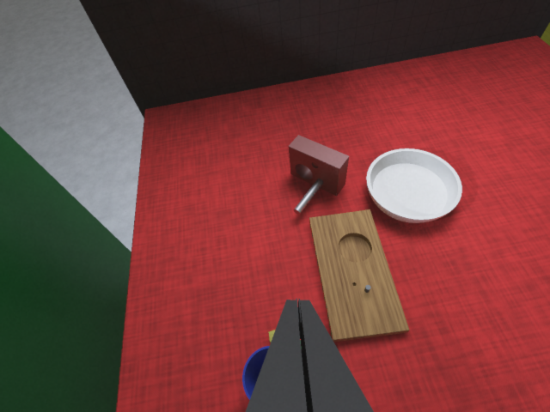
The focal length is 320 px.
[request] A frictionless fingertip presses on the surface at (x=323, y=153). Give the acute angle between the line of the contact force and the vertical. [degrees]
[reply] 0
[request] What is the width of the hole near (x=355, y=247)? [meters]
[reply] 0.04
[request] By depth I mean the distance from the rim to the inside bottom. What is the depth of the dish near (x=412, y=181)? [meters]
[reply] 0.02
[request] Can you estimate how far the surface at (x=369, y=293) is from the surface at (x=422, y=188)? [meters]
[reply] 0.19
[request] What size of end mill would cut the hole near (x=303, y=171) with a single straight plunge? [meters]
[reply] 0.03
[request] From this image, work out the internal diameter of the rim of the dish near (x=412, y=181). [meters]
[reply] 0.12
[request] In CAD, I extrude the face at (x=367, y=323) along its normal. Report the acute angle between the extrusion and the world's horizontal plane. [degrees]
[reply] 90
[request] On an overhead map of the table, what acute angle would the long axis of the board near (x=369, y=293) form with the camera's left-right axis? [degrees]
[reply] 84
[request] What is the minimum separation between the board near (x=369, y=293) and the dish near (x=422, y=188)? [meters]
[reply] 0.01
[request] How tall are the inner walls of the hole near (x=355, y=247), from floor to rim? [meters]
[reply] 0.01
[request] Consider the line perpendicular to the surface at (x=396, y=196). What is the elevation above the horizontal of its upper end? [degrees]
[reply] 90
